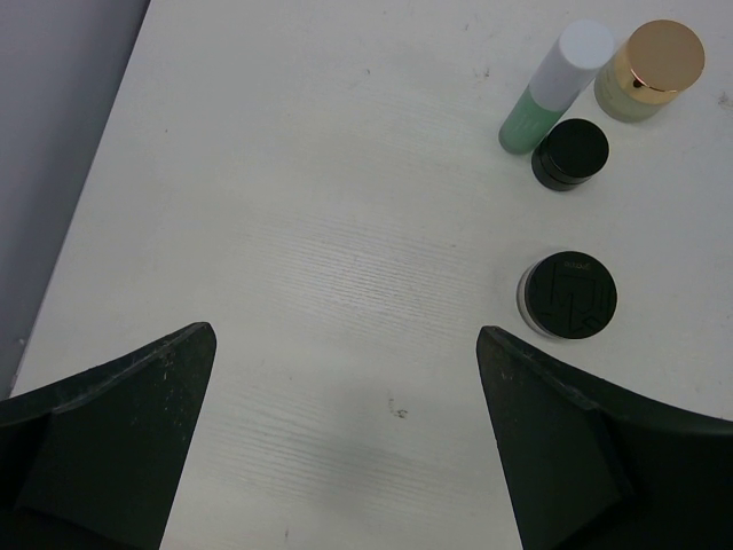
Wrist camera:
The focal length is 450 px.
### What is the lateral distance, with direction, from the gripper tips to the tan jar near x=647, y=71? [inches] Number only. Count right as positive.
8.0

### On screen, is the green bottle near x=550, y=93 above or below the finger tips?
above

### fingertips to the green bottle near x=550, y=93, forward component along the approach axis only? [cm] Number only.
17.3

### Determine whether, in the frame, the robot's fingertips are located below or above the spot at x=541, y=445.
above

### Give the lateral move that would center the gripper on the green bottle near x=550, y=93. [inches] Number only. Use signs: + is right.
4.6

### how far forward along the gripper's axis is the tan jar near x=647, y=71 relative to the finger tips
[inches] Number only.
9.0

